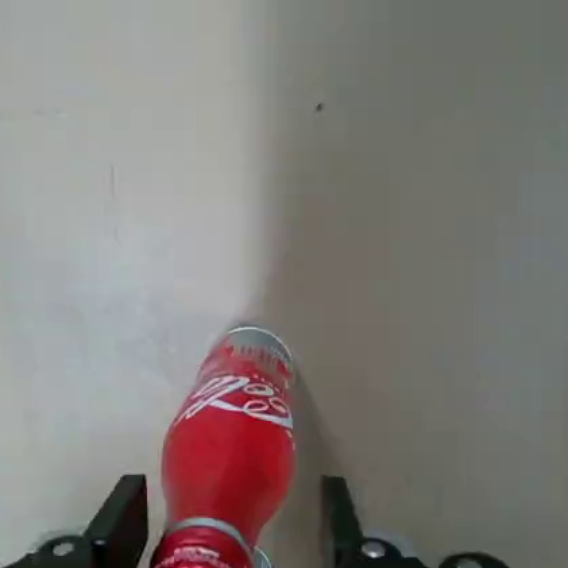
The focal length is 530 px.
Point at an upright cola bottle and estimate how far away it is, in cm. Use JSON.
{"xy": [231, 429], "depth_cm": 18.1}
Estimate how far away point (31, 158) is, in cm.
28.4
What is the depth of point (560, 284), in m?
0.28
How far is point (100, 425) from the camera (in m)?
0.33
